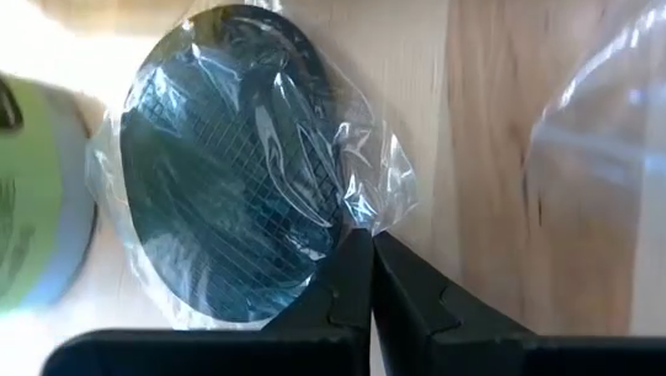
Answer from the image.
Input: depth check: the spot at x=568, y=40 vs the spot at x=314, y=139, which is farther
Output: The spot at x=314, y=139 is further away.
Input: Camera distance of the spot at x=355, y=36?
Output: Roughly 11.0 cm from the viewpoint.
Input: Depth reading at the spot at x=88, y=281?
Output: The camera is 16.2 cm from the spot at x=88, y=281.
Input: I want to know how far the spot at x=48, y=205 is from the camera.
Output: 14.7 cm, roughly.
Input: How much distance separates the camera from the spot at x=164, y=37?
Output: Roughly 13.4 cm from the viewpoint.
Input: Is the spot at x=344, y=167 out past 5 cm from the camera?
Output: yep
